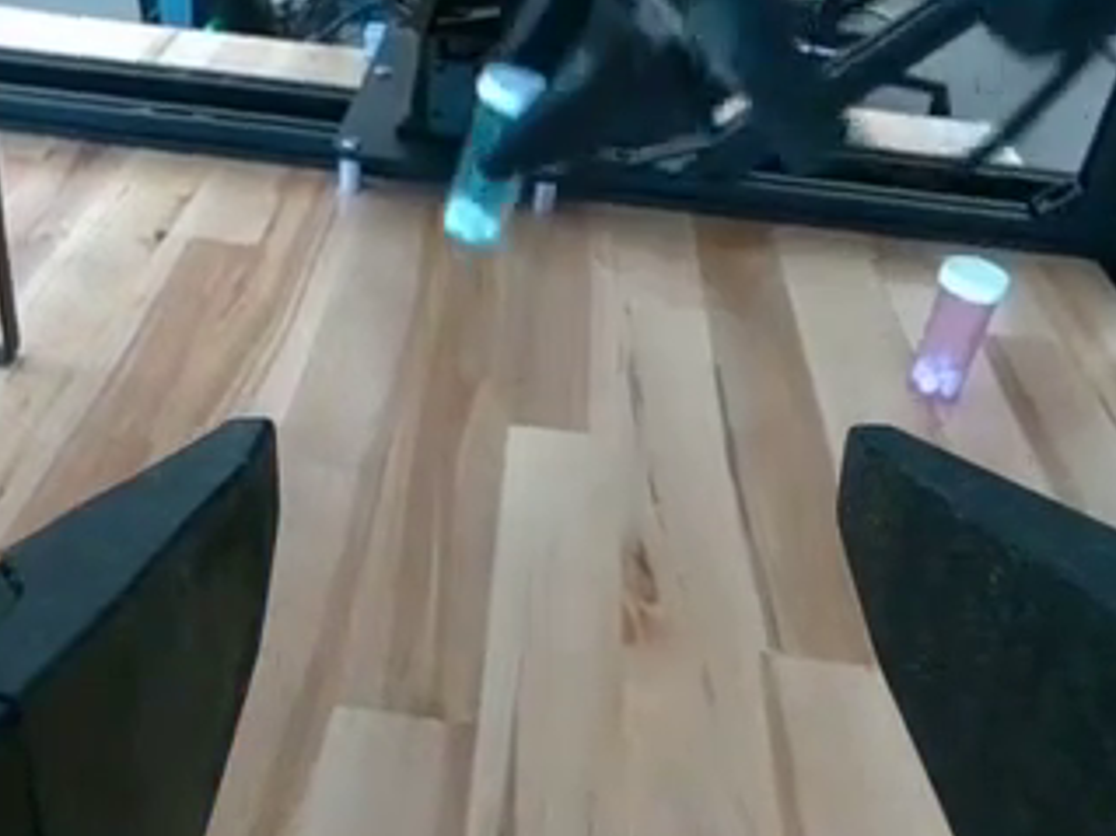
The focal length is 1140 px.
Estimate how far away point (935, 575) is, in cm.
9.0
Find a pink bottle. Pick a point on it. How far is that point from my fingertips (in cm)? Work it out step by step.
Where the fingertips would meet: at (584, 480), depth ≈ 11.0 cm
Pink bottle: at (974, 278), depth ≈ 47.5 cm
Ahead = object depth - fingertip depth = 47.5 - 11.0 = 36.5 cm
Right of the fingertips ≈ 19.8 cm
Down from the fingertips ≈ -2.1 cm
Total distance = √(ahead² + right² + down²) = √(36.5² + 19.8² + (-2.1)²) = 41.6 cm
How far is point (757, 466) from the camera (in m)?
0.45
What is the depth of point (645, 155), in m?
0.61
